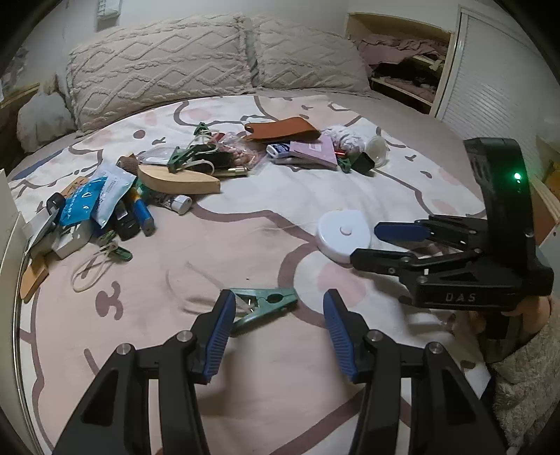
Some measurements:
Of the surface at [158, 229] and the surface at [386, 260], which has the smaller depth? the surface at [386, 260]
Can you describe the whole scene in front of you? You are looking at a bed covered with a pale, patterned sheet, with two pillows at the far end. Small odds and ends are heaped in piles on it, and a few items lie apart nearer to you. Black gripper fingers show at the bottom, and a hand is holding another black gripper on the right.
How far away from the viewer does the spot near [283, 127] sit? 275mm
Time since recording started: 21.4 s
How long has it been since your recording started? 21.4 seconds
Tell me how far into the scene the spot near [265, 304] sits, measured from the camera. 135mm
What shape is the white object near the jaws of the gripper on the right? Round, like a disc
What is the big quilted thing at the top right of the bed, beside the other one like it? It is a pillow in a pale quilted cover.
